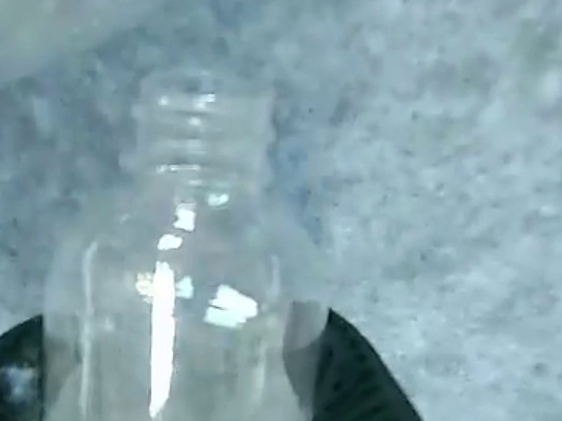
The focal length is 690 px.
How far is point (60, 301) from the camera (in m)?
0.12
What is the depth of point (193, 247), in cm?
11.0
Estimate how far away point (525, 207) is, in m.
0.12
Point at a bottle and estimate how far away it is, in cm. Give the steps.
Location: (186, 315)
Edge pixels: (45, 318), (323, 325)
Size in the image = √((323 - 45)² + (325 - 318)²) = 278 px
True size ≈ 4.6 cm
Distance from the camera = focal length · true size / size in the image = 690 · 4.6 / 278 = 11.4 cm
